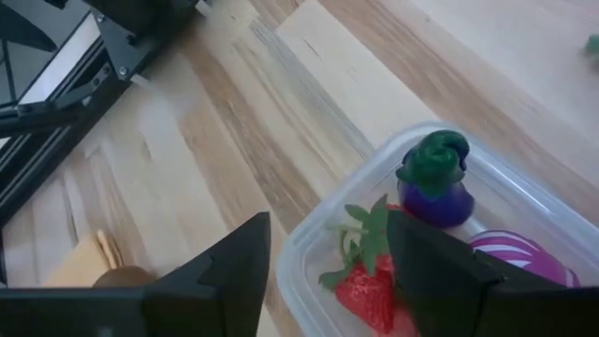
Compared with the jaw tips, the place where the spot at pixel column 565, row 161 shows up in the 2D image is higher.
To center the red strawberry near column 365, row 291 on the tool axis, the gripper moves 21 millimeters right and 53 millimeters down.
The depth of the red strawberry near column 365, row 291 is 150 millimeters.
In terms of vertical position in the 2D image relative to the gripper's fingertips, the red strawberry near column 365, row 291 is further down.
